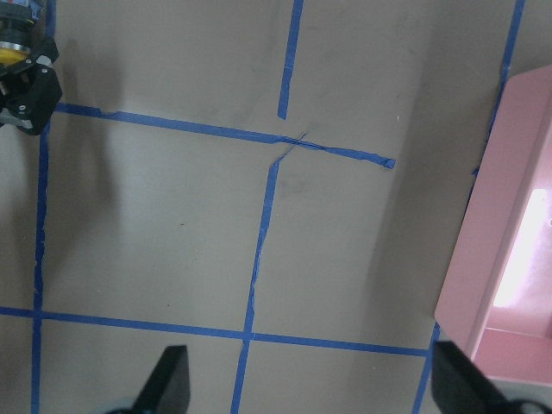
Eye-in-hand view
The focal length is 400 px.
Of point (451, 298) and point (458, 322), point (458, 322) is higher.
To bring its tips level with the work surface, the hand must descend 29.9 centimetres.
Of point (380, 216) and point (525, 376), point (525, 376) is higher.
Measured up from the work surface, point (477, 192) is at 1.5 centimetres.
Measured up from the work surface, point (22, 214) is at 0.0 centimetres.
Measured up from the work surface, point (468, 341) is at 8.9 centimetres.
